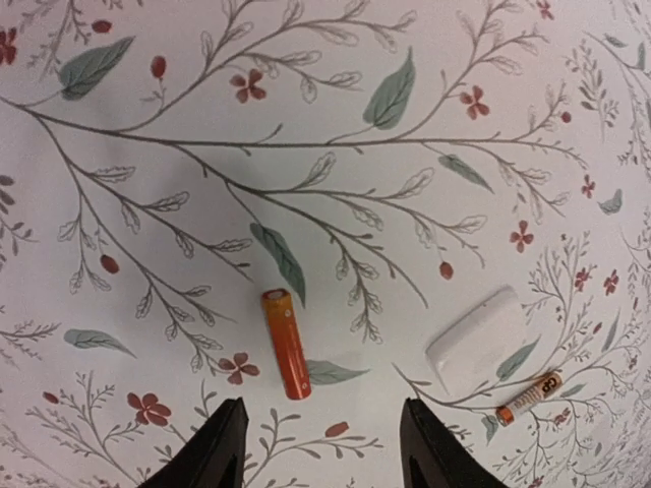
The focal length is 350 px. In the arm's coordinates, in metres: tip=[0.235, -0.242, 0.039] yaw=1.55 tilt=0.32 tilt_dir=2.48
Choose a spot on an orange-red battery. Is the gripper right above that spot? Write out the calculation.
Orange-red battery: pixel (277, 300)
Where the gripper would land: (306, 365)
Offset right in the picture ≈ -0.010 m
Offset up in the picture ≈ 0.026 m
Picture right, in the arm's axes = (cos(yaw), sin(yaw)) = (cos(1.55), sin(1.55)) = (0.021, 1.000)
Picture up, in the arm's axes = (-sin(yaw), cos(yaw)) = (-1.000, 0.021)
Move = offset right × picture right + offset up × picture up = -0.010 × (0.021, 1.000) + 0.026 × (-1.000, 0.021) = (-0.026, -0.009) m
Target = tip + move = (0.235, -0.242) + (-0.026, -0.009) = (0.209, -0.251) m
Distance to move = √((-0.026)² + (-0.009)²) = 0.028 m
Lined up (within 0.02 m)? 0.028 ≥ 0.02, so no
